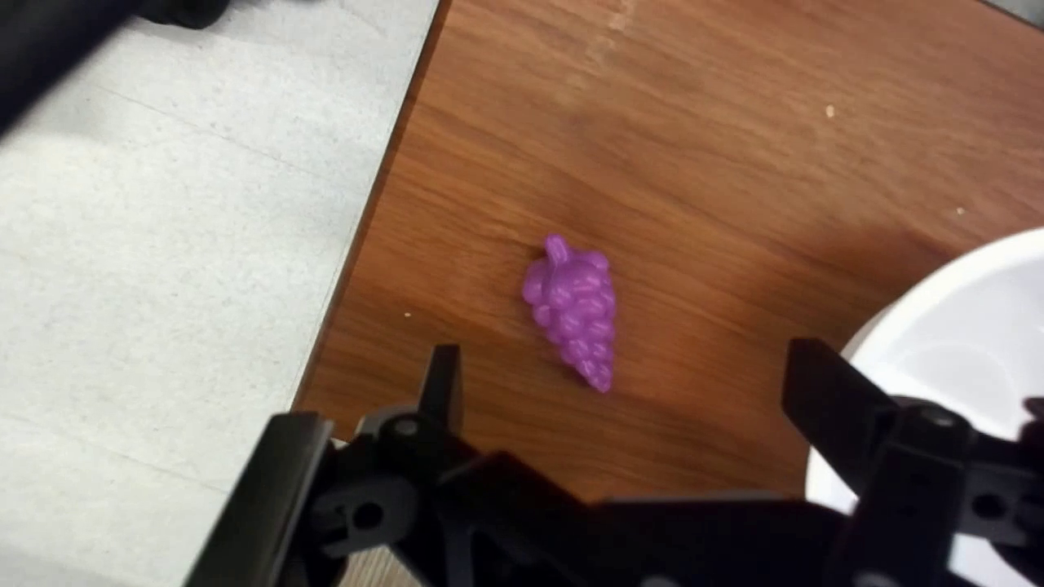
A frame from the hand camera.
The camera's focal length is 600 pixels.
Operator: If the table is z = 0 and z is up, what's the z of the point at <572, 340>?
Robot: 3.3 cm
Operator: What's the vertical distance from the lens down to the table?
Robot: 29.6 cm
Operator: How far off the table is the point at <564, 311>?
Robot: 3.8 cm
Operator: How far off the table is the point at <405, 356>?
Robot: 0.0 cm
